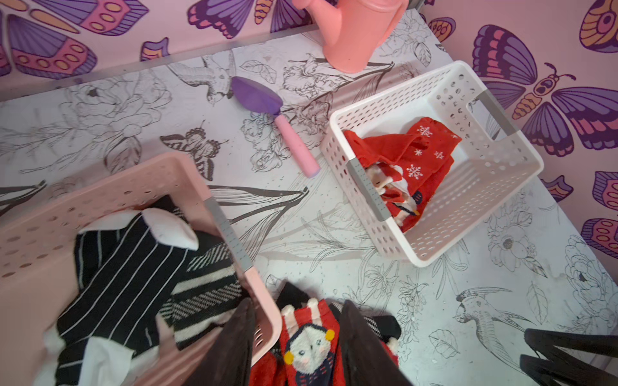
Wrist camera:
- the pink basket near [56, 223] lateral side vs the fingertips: Left
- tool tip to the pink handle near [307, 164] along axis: 24 cm
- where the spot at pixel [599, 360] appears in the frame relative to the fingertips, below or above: Below
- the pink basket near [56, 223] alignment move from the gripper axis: Left 24 cm, down 4 cm
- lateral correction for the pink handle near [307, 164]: Right
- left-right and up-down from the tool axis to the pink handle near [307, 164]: Right 1 cm, down 3 cm
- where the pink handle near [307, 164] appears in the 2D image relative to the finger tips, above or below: Above
